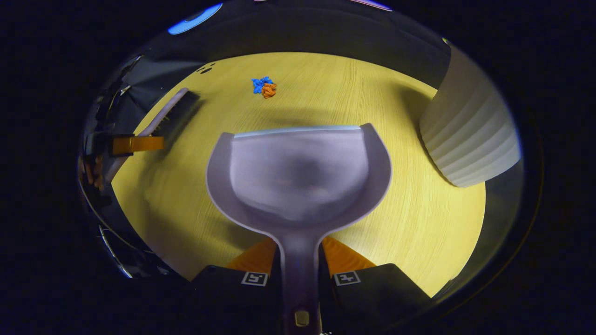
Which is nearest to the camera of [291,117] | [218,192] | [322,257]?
[322,257]

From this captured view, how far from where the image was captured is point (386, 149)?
5.65 inches

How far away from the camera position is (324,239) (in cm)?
12.4

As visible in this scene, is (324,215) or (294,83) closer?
(324,215)

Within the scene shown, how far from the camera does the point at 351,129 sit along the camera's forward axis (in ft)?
0.591

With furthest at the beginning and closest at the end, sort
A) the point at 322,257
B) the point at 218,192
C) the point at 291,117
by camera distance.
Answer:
1. the point at 291,117
2. the point at 218,192
3. the point at 322,257

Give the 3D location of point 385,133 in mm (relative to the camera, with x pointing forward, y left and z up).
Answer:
(202, -138, 69)

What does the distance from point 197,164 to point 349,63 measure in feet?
1.536

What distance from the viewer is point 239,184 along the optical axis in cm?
17.8

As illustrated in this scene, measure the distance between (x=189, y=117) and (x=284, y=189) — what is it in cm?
31.3

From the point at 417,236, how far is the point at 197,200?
1.097 feet

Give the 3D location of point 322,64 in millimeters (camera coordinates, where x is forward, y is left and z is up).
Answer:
(294, -63, 320)

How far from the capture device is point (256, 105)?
249 mm

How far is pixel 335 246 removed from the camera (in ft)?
0.366

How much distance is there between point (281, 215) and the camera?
0.161 metres

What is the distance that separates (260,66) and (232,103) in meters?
0.187

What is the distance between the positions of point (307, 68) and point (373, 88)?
0.558 ft

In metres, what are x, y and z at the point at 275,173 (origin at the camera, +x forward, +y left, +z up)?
(0.182, 0.028, -0.003)

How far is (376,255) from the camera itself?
139 millimetres

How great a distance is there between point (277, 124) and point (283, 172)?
9.9cm

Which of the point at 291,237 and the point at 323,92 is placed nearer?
the point at 291,237

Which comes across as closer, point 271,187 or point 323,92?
point 271,187

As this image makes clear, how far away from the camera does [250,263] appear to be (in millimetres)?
86
